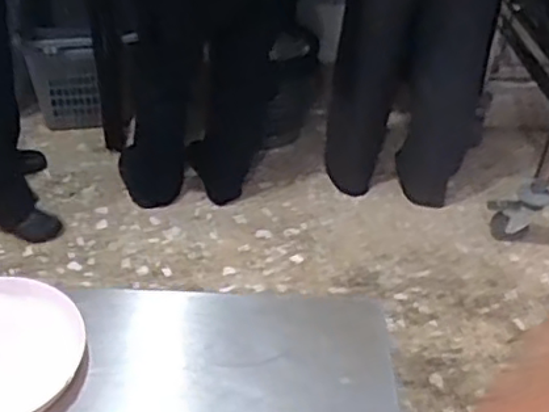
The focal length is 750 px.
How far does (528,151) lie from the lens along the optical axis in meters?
2.361

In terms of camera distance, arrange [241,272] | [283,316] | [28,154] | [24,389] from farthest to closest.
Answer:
1. [28,154]
2. [241,272]
3. [283,316]
4. [24,389]

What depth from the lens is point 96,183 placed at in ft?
6.900

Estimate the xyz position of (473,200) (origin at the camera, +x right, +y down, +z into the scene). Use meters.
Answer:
(0.552, -0.016, 2.126)

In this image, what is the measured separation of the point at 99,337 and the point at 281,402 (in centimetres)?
18.0

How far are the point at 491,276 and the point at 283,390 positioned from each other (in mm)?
1345

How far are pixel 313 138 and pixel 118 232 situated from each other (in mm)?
682

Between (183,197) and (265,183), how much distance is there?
0.248 m

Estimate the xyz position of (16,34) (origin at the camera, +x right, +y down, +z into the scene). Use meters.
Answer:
(-0.729, -0.485, 2.072)

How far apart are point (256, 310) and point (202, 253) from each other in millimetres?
1162

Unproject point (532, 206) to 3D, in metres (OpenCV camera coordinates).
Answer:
(0.646, 0.002, 1.929)

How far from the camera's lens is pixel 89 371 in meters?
0.650

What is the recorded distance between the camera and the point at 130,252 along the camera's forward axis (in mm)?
1865

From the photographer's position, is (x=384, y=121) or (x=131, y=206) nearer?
(x=131, y=206)

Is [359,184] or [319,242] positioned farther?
[359,184]

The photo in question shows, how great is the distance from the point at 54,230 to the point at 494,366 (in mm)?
1123

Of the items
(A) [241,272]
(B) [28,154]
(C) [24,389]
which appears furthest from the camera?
(B) [28,154]

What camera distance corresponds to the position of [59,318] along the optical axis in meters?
0.691

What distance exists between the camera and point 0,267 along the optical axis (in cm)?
182.6

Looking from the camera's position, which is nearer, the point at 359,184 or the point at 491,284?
the point at 491,284

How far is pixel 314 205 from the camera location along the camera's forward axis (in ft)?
6.939

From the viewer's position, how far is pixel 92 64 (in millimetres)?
2184

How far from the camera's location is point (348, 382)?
0.664 metres
